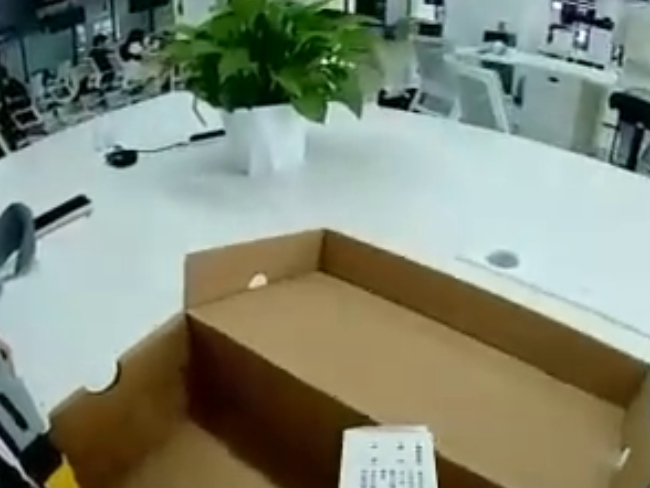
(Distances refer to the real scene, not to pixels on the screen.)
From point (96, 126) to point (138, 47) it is 4.61 m.
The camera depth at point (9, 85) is 4.00 m.
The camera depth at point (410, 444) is 0.11 m.
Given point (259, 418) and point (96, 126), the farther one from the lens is point (96, 126).
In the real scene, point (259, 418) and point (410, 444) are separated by 0.20 m, point to point.
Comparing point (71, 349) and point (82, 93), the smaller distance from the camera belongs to point (71, 349).
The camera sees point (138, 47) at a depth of 5.16 m.
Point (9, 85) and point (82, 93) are 0.99 m apart.
